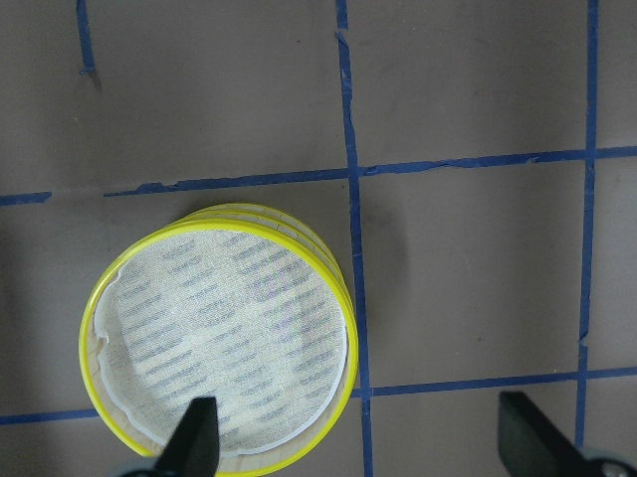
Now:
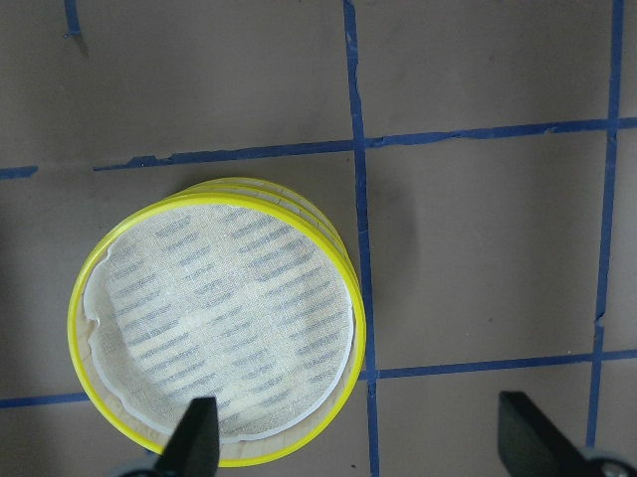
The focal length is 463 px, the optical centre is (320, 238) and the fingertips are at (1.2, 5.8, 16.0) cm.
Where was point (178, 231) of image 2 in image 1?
[183, 254]
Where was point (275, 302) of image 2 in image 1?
[273, 321]
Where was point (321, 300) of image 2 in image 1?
[317, 320]
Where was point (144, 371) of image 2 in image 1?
[149, 386]
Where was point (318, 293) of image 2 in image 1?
[313, 313]
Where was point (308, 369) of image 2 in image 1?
[304, 385]
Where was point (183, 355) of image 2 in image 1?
[186, 371]
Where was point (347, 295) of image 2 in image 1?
[340, 315]
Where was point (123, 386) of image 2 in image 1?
[129, 401]
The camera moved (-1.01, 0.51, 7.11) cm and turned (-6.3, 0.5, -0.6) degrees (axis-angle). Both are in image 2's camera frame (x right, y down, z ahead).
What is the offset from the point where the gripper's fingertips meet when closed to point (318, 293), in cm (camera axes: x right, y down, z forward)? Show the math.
Same point in image 1: (313, 313)
Lens distortion: too large to triangulate
Depth: about 33.5 cm
Right of the camera = (x - centre x) * depth / focal length = (318 - 320) * 33.5 / 463 = -0.1 cm
Down from the camera = (y - centre y) * depth / focal length = (293 - 238) * 33.5 / 463 = 4.0 cm
Offset = (right, down, depth) - fingertips = (-0.1, 4.0, 33.5) - (1.2, 5.8, 16.0) = (-1.3, -1.8, 17.5) cm
Is that point where the fingertips would close? no
